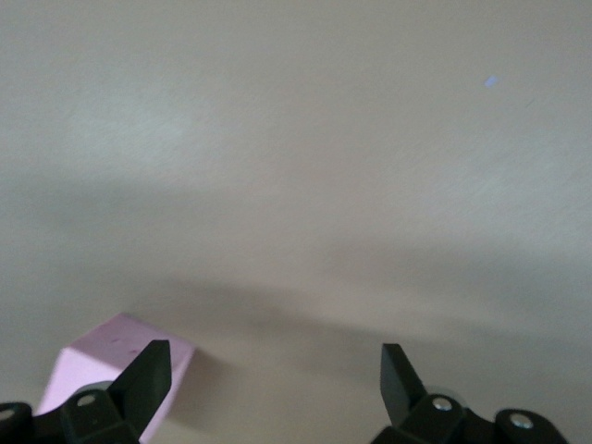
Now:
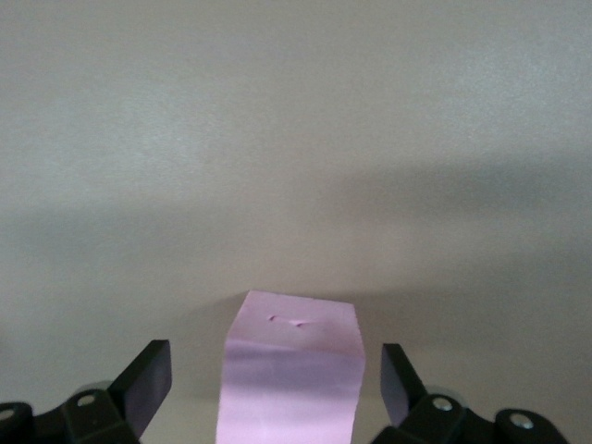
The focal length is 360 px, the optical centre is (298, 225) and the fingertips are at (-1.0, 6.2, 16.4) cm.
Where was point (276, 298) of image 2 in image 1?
[134, 325]
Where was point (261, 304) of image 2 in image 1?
[117, 327]
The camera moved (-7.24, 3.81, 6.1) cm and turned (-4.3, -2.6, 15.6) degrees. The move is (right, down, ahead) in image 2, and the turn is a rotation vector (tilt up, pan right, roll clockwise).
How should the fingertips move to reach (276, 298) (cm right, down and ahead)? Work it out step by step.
In image 1: (134, 325)
Lens distortion: small
Corrected for the turn = (134, 325) rotated by (4.3, 2.6, -15.6) degrees = (184, 332)
Parallax in x = 184 − 276 = -92 px
Pixels from centre = 184 − 298 = -114 px
Depth = (focal length × move right − pixels from centre × move ahead) ÷ parallax = (360 × (-7.24) − (-114) × 6.1) ÷ (-92) = (-2606.4 − (-695.4)) ÷ (-92) = -1911 ÷ (-92) = 20.8 cm
Right of the camera = (x − centre x) × depth ÷ focal length = (276 − 298) × 20.8 ÷ 360 = -1.3 cm
Down from the camera = (y − centre y) × depth ÷ focal length = (298 − 225) × 20.8 ÷ 360 = 4.2 cm
From the fingertips = (right, down, depth) − fingertips = (-1.3, 4.2, 20.8) − (-1.0, 6.2, 16.4) = (-0.3, -2.0, 4.4) cm
Between the fingers? no
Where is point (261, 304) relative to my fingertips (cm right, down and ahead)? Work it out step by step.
In image 1: (117, 327)
Lens distortion: small
Corrected for the turn = (117, 327) rotated by (4.3, 2.6, -15.6) degrees = (169, 338)
Parallax in x = 169 − 261 = -92 px
Pixels from centre = 169 − 298 = -129 px
Depth = (focal length × move right − pixels from centre × move ahead) ÷ parallax = (360 × (-7.24) − (-129) × 6.1) ÷ (-92) = (-2606.4 − (-786.9)) ÷ (-92) = -1819.5 ÷ (-92) = 19.8 cm
Right of the camera = (x − centre x) × depth ÷ focal length = (261 − 298) × 19.8 ÷ 360 = -2.0 cm
Down from the camera = (y − centre y) × depth ÷ focal length = (304 − 225) × 19.8 ÷ 360 = 4.3 cm
From the fingertips = (right, down, depth) − fingertips = (-2.0, 4.3, 19.8) − (-1.0, 6.2, 16.4) = (-1.0, -1.9, 3.4) cm
Between the fingers? no
